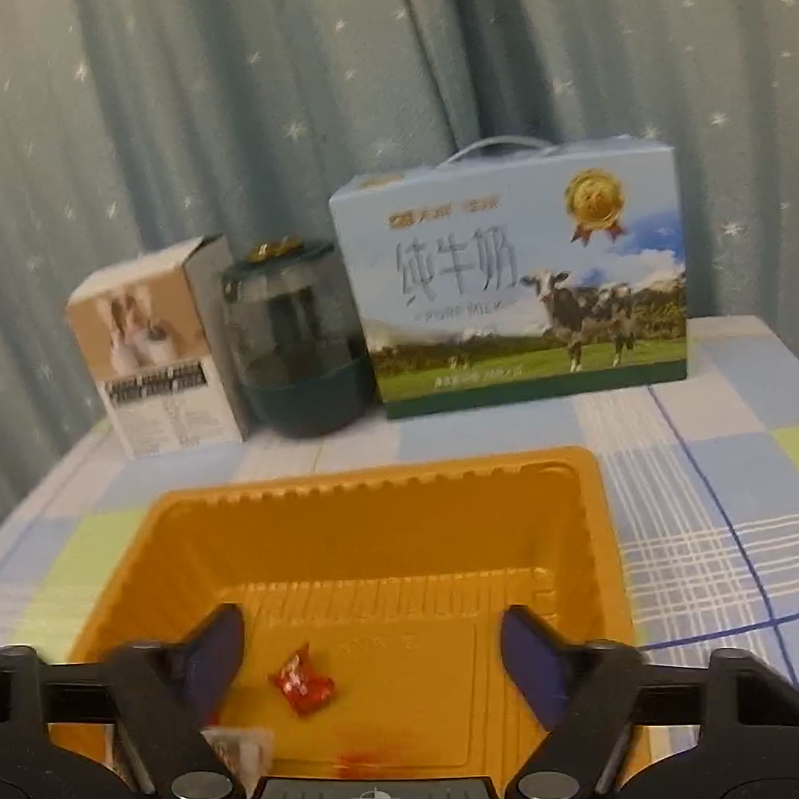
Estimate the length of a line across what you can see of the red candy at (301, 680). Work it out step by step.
Real size ≈ 3.1 cm
Edge pixels: (285, 660), (322, 707)
Size in pixels = sqrt((322 - 285)^2 + (707 - 660)^2) = 60 px
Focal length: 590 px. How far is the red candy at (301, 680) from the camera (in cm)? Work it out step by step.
Depth = focal length * real size / size in pixels = 590 * 3.1 / 60 = 30.5 cm
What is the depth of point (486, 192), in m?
0.404
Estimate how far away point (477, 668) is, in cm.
28.9
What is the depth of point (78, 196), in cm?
64.1
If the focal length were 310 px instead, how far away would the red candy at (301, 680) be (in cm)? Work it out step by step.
Depth = focal length * real size / size in pixels = 310 * 3.1 / 60 = 16.0 cm
